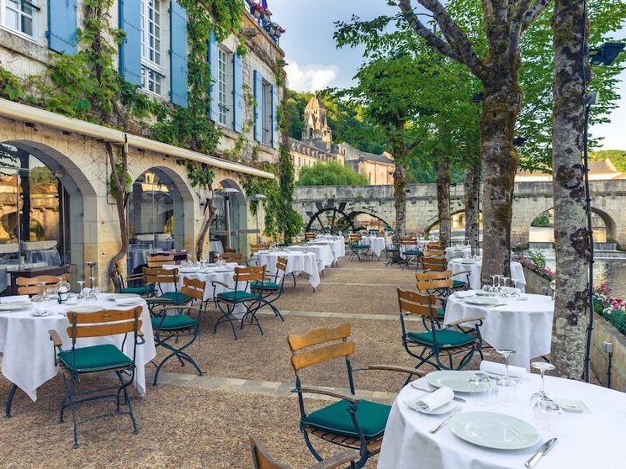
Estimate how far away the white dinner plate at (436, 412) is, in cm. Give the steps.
Opposite edges: (403, 403), (454, 407)
Real size across the view ≈ 19.3 cm
Size in pixels = sqrt((454 - 403)^2 + (407 - 403)^2) = 51 px
Focal length ≈ 480 px
Depth = focal length * real size / size in pixels = 480 * 19.3 / 51 = 181.6 cm
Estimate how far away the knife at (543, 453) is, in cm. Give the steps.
Opposite edges: (556, 437), (526, 468)
Real size across the view ≈ 13.8 cm
Size in pixels = sqrt((556 - 526)^2 + (468 - 437)^2) = 43 px
Depth = focal length * real size / size in pixels = 480 * 13.8 / 43 = 154.0 cm
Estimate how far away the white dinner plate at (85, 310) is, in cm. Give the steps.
Opposite edges: (68, 310), (104, 309)
Real size across the view ≈ 29.0 cm
Size in pixels = sqrt((104 - 68)^2 + (310 - 309)^2) = 36 px
Depth = focal length * real size / size in pixels = 480 * 29.0 / 36 = 386.7 cm
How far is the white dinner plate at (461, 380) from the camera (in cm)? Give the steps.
Opposite edges: (425, 380), (490, 382)
Real size across the view ≈ 29.0 cm
Size in pixels = sqrt((490 - 425)^2 + (382 - 380)^2) = 65 px
Depth = focal length * real size / size in pixels = 480 * 29.0 / 65 = 214.2 cm
